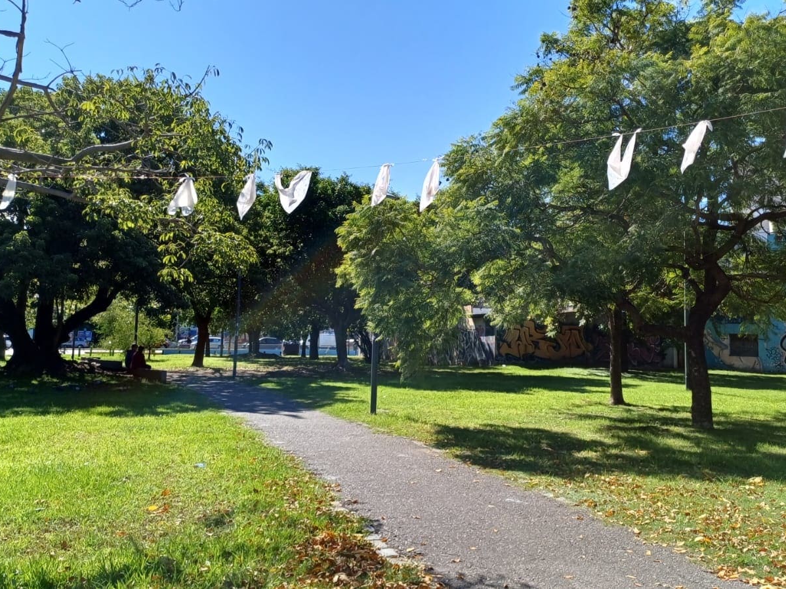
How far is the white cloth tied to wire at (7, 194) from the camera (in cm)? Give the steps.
Edge pixels: (15, 174), (3, 210)
True size ≈ 39.8 cm
Size in the image = √((15 − 3)² + (210 − 174)²) = 38 px
Focal length ≈ 700 px
Distance from the camera = focal length × true size / size in the image = 700 × 39.8 / 38 = 733.2 cm
